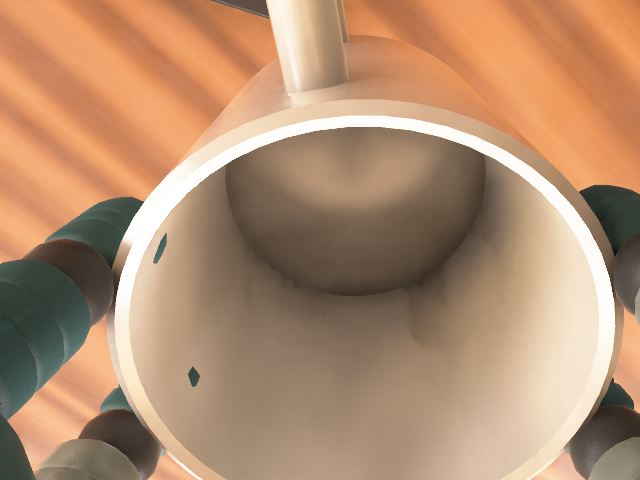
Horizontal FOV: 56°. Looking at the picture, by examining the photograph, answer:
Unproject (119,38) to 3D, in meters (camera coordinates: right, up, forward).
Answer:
(-0.127, 0.128, 0.386)

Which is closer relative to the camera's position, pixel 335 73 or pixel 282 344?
pixel 335 73

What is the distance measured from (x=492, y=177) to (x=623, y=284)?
8.0 centimetres

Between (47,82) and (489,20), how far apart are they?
287 mm

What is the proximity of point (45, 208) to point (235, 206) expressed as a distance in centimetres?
30.8

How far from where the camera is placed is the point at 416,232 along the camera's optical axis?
189mm

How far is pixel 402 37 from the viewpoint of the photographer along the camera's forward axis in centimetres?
37.9

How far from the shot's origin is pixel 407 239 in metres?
0.190

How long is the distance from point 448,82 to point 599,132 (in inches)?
12.88

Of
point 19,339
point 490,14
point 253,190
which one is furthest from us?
point 490,14

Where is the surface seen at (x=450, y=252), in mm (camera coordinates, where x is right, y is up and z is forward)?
(41, -4, 192)

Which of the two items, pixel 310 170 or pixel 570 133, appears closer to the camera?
pixel 310 170

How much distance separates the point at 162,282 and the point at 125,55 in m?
0.308

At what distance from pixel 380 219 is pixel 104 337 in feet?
1.213

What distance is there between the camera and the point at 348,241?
19.1 centimetres

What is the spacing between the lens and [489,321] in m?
0.154

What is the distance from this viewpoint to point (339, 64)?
0.098 meters

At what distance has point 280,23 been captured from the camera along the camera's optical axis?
9.4cm

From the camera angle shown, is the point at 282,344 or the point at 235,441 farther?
the point at 282,344

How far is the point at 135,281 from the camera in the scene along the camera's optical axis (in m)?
0.104

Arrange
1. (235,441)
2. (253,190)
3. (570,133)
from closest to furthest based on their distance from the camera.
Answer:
(235,441) → (253,190) → (570,133)

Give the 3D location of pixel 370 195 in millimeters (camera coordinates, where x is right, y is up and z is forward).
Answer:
(15, 14, 184)

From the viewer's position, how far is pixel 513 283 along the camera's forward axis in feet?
0.488
